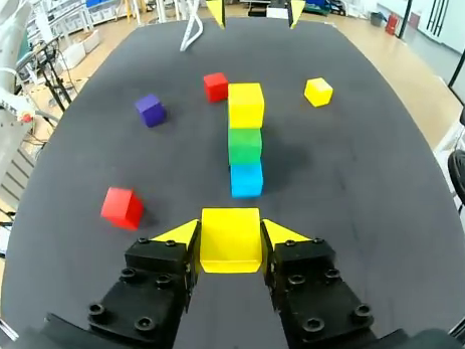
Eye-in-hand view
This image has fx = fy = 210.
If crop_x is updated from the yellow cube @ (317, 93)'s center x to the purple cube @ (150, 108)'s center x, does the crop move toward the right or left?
Left

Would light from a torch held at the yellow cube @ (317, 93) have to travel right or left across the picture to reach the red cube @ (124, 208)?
Left

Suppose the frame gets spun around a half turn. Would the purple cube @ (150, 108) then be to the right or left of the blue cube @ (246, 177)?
Right

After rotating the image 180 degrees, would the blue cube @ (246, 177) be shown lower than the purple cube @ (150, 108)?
No

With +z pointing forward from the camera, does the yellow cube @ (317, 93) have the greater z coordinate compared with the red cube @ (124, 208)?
Yes

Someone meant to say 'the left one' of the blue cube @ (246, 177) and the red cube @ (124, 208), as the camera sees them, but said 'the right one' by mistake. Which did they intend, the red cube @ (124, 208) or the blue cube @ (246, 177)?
The red cube

